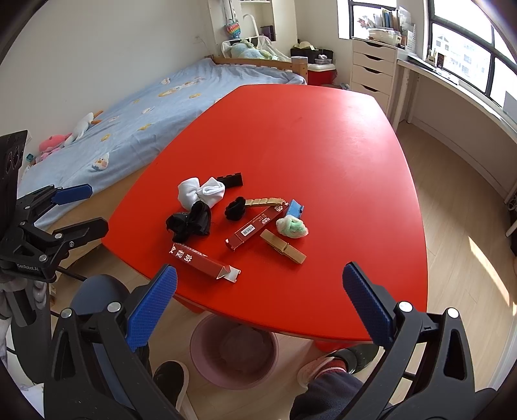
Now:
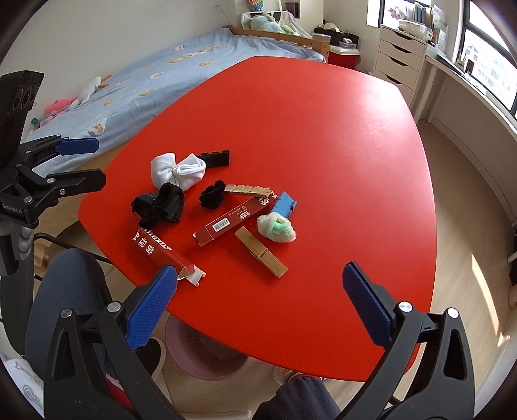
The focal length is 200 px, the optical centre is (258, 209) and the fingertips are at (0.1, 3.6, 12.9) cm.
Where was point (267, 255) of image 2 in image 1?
[288, 248]
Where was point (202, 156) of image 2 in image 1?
[218, 179]
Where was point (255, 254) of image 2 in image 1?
[279, 248]
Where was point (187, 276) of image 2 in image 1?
[225, 275]
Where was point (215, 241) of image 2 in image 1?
[244, 243]
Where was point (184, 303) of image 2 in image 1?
[224, 297]
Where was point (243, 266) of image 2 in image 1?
[270, 260]
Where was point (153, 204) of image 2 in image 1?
[186, 221]
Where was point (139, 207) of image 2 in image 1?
[174, 224]
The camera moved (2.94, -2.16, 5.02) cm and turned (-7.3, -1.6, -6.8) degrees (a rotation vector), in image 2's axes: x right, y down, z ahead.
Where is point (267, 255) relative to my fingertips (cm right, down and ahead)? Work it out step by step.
Match in image 1: (288, 248)
Lens distortion: small
Without the rotation = (288, 248) rotated by (7.3, 1.6, 6.8) degrees = (290, 226)
Parallax in y = 226 - 255 = -29 px
Pixels from centre = 226 - 209 = 17 px
Depth = (focal length × move down - pixels from centre × move ahead) / parallax = (200 × (-2.16) - 17 × 5.02) / (-29) = (-432 - 85.34) / (-29) = -517.34 / (-29) = 17.8 cm
Right of the camera = (x - centre x) × depth / focal length = (267 - 258) × 17.8 / 200 = 0.8 cm
Down from the camera = (y - centre y) × depth / focal length = (255 - 209) × 17.8 / 200 = 4.1 cm
Offset = (right, down, depth) - fingertips = (0.8, 4.1, 17.8) - (0.1, 3.6, 12.9) = (0.7, 0.5, 4.9) cm
Between the fingers? no
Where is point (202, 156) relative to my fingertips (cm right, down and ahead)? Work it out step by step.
Match in image 1: (218, 179)
Lens distortion: too large to triangulate
Estimated depth ≈ 24.6 cm
Right of the camera ≈ -7.3 cm
Down from the camera ≈ -6.8 cm
Offset = (right, down, depth) - fingertips = (-7.3, -6.8, 24.6) - (0.1, 3.6, 12.9) = (-7.4, -10.4, 11.7) cm
Between the fingers? no
